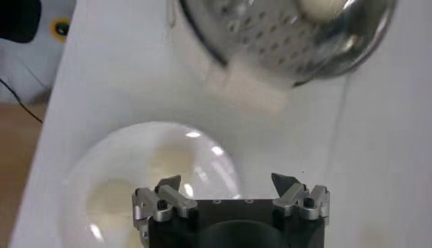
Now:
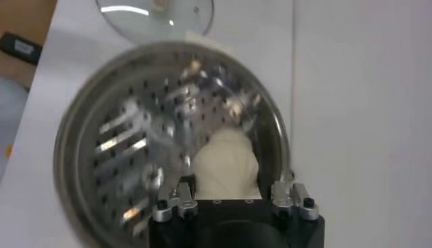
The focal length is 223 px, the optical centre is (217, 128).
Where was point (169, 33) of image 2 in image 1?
out of view
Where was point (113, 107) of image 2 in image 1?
out of view
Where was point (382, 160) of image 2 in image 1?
out of view
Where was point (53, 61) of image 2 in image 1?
out of view
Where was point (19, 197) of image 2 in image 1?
[91, 25]
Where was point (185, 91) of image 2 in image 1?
out of view
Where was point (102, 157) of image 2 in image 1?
out of view
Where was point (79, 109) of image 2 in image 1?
out of view
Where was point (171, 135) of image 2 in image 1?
out of view
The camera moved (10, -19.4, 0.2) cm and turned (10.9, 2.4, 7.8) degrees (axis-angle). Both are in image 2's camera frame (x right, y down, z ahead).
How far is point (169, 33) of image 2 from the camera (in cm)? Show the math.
Match in image 1: out of view, so can't triangulate
Depth by eye ≈ 54.5 cm
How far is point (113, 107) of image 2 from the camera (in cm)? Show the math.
Match in image 1: out of view, so can't triangulate
Depth by eye ≈ 32.6 cm
